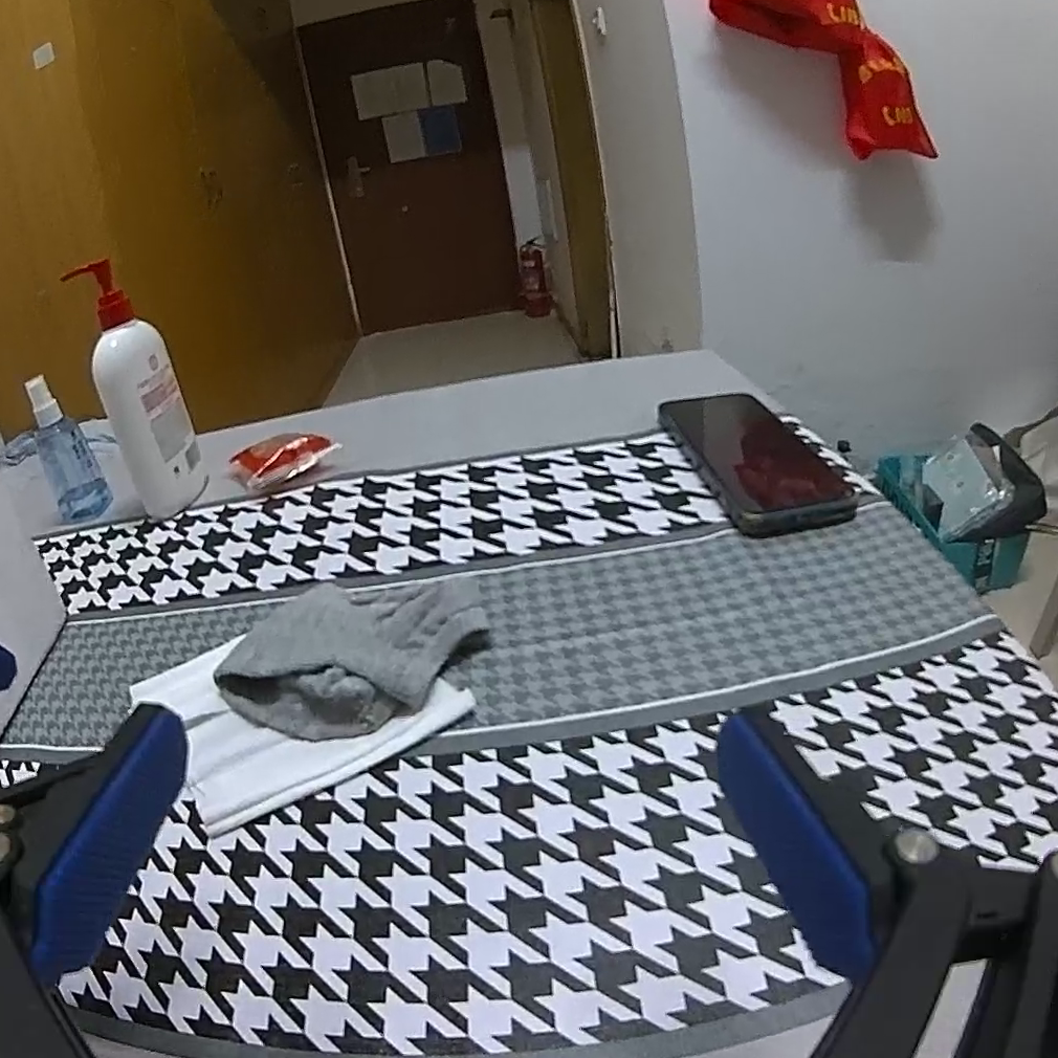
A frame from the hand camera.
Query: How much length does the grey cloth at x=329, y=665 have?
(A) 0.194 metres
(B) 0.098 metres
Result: B
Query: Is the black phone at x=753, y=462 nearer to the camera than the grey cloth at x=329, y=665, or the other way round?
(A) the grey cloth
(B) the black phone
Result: A
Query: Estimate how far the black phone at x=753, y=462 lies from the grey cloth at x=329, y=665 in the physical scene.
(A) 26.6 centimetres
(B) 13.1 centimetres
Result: A
